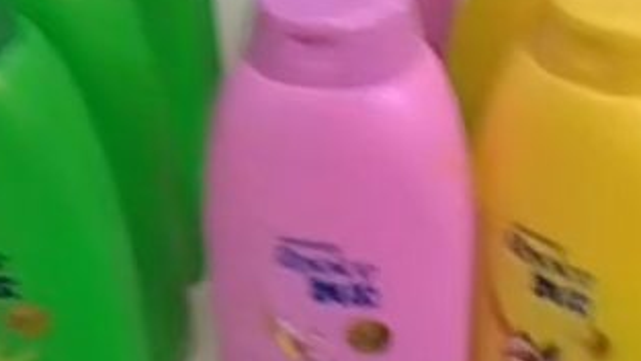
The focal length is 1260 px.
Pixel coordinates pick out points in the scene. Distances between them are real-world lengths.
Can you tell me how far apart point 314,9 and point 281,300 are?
0.072 meters

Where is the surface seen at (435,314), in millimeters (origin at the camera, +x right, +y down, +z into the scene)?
(26, 31, 290)

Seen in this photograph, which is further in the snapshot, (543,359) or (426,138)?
(543,359)

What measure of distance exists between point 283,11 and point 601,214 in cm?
8.0

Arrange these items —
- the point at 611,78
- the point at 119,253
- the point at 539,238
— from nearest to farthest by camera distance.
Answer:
the point at 611,78 → the point at 539,238 → the point at 119,253

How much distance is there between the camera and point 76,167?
288 mm

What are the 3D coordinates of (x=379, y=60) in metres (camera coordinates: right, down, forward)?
(0.012, -0.024, 0.254)

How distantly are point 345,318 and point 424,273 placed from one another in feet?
0.073

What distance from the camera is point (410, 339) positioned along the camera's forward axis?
0.291 m

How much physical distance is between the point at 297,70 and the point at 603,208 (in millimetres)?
71

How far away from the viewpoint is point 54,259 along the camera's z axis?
29.3cm

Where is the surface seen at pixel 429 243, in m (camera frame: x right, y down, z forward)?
(0.024, 0.014, 0.276)

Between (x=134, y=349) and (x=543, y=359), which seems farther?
(x=134, y=349)

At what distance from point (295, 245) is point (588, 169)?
6.6cm

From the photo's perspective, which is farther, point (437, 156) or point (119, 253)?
point (119, 253)

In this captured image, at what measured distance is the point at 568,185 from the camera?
26.5cm

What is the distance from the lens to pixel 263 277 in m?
0.285

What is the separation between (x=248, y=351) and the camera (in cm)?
30.5

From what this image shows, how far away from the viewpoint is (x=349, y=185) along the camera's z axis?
26.7 cm

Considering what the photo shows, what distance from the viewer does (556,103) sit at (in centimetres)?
25.7

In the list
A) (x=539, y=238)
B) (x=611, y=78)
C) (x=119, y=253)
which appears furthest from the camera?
(x=119, y=253)

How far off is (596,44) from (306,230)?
74mm

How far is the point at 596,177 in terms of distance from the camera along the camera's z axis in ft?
0.857
